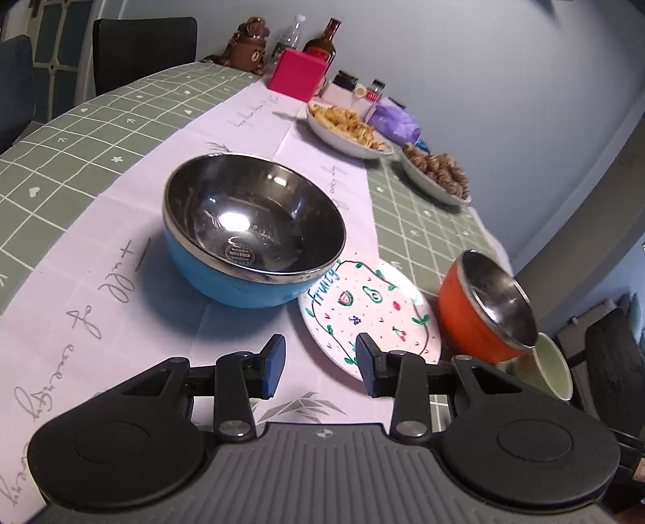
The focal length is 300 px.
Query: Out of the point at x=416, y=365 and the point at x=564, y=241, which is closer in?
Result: The point at x=416, y=365.
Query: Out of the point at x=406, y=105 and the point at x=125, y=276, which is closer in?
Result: The point at x=125, y=276.
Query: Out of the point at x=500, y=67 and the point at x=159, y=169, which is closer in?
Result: The point at x=159, y=169.
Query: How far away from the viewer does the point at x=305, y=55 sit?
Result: 635 millimetres.
